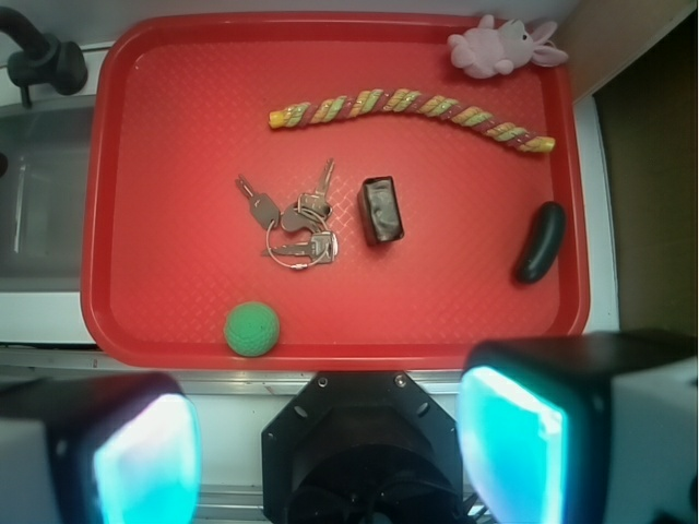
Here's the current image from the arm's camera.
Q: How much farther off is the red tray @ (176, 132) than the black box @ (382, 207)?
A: 1.8 inches
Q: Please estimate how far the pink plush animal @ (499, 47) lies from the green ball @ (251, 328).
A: 11.9 inches
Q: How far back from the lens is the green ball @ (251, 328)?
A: 10.7 inches
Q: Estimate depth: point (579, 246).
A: 11.3 inches
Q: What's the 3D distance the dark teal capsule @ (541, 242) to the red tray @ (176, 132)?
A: 12.6 inches
